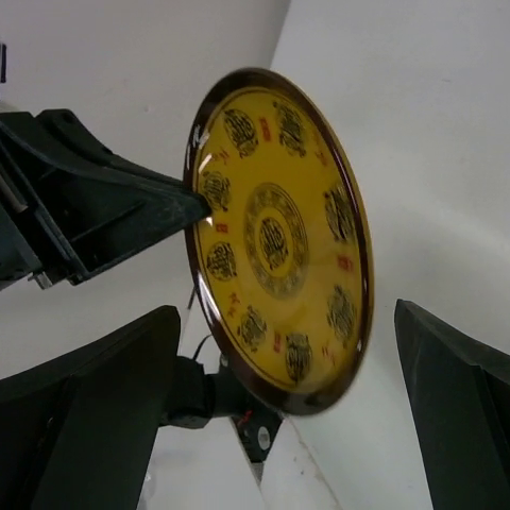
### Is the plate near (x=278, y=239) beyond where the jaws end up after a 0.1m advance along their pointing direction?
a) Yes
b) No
b)

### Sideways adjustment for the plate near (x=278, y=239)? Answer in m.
0.005m left.

